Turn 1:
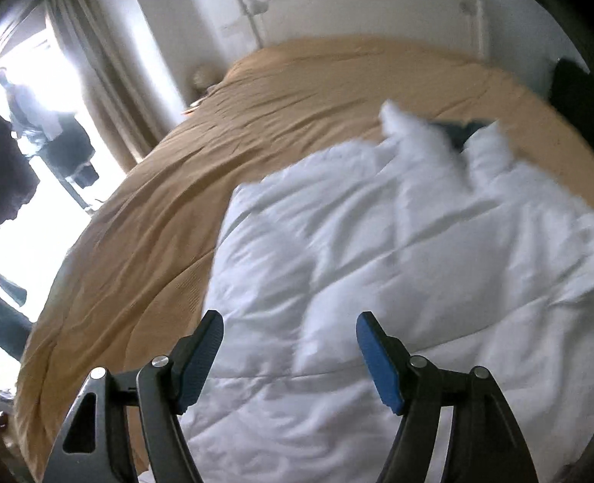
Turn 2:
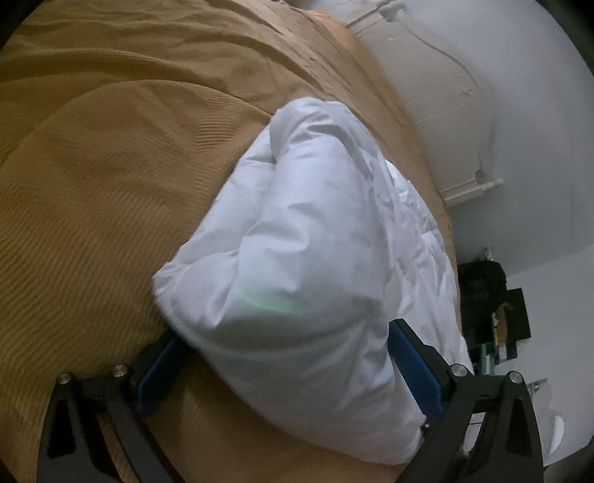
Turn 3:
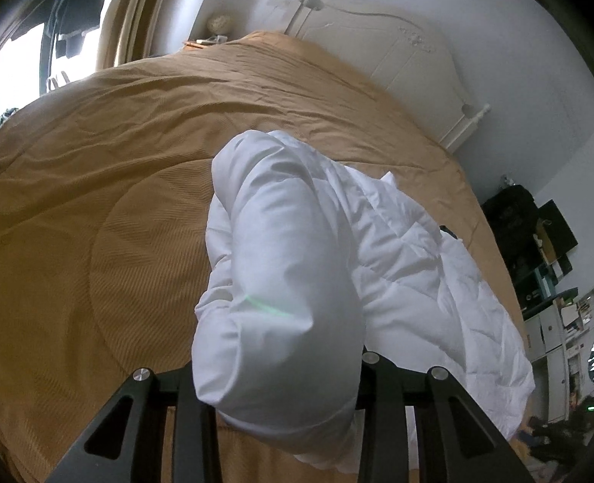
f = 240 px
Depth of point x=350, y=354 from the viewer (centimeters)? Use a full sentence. The range from the camera to point x=350, y=354 is 7.2 cm.
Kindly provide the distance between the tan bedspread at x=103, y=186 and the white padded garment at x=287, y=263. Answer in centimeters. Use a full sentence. A string stretched from the tan bedspread at x=103, y=186 to the white padded garment at x=287, y=263 would measure 21.5 cm.
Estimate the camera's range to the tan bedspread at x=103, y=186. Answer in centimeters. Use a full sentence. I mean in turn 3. The tan bedspread at x=103, y=186 is at a depth of 16.9 cm.
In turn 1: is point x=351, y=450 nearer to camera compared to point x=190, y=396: No
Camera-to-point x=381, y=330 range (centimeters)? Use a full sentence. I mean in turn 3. Point x=381, y=330 lies at roughly 18.4 cm from the camera.
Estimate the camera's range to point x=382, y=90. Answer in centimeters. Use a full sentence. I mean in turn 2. Point x=382, y=90 lies at roughly 89.3 cm from the camera.
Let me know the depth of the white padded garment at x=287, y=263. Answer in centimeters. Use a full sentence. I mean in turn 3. The range from the camera to the white padded garment at x=287, y=263 is 7.8 cm.
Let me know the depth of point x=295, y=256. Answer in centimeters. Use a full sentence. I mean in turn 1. The camera's distance to point x=295, y=256 comes out to 24.8 cm.
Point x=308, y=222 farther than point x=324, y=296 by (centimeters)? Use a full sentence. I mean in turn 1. Relative to the camera, point x=308, y=222 is deeper than point x=324, y=296 by 6.1 cm.
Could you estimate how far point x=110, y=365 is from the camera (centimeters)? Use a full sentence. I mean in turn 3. From the lens, point x=110, y=365 is about 10.6 cm away.
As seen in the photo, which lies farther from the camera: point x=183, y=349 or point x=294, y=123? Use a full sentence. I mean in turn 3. Of point x=183, y=349 and point x=294, y=123, the camera is farther from point x=294, y=123.
